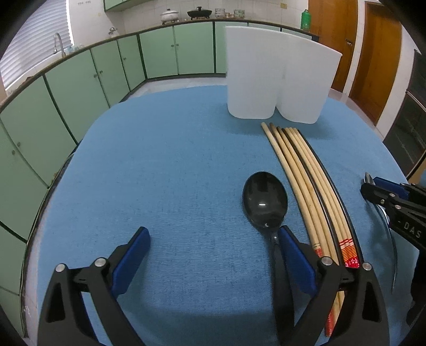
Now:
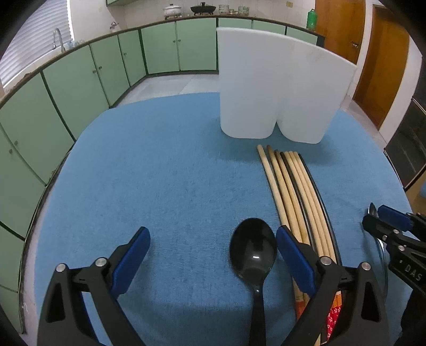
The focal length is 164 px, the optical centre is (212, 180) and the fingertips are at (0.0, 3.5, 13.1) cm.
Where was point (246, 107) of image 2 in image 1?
[250, 90]
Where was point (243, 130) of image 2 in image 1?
[248, 110]
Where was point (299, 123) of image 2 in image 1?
[296, 104]
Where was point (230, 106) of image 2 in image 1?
[237, 90]
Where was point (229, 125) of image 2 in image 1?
[236, 107]
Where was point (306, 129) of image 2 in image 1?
[303, 110]
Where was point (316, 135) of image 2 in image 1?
[312, 116]
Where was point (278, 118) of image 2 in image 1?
[277, 102]
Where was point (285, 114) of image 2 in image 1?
[283, 98]
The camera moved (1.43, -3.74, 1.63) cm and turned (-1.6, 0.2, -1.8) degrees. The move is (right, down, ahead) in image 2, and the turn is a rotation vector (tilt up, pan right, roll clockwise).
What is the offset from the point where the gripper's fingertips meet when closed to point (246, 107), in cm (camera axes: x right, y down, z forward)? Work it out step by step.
Match in image 1: (250, 90)
Lens distortion: too large to triangulate
Estimated depth ≈ 14.7 cm
Right of the camera ≈ 3.3 cm
Down from the camera ≈ -7.2 cm
Offset = (right, down, depth) - fingertips = (3.3, -7.2, 14.7) - (0.0, 3.5, 13.1) = (3.3, -10.7, 1.6) cm
Between the fingers? no
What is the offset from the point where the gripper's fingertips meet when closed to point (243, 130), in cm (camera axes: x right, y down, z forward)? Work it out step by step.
Match in image 1: (248, 110)
Lens distortion: too large to triangulate
Estimated depth ≈ 17.4 cm
Right of the camera ≈ 3.4 cm
Down from the camera ≈ -5.7 cm
Offset = (right, down, depth) - fingertips = (3.4, -5.7, 17.4) - (0.0, 3.5, 13.1) = (3.4, -9.2, 4.3) cm
Between the fingers? no
